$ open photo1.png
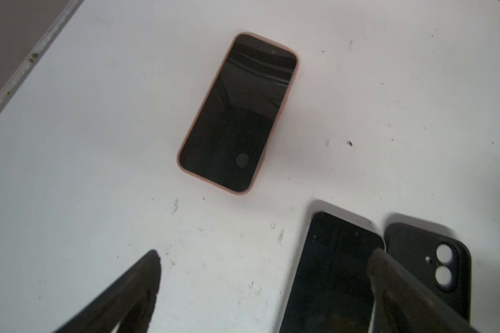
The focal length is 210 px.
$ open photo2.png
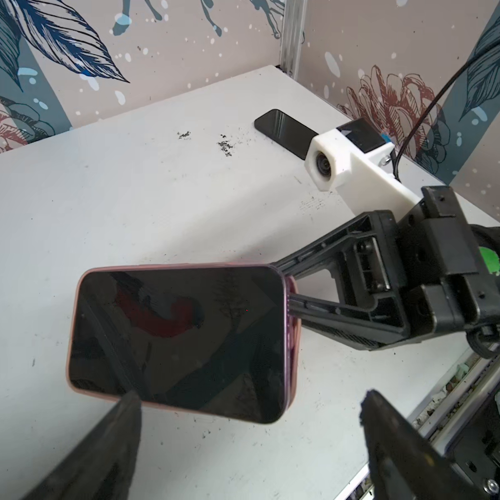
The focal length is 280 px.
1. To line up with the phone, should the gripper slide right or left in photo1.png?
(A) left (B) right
(B) right
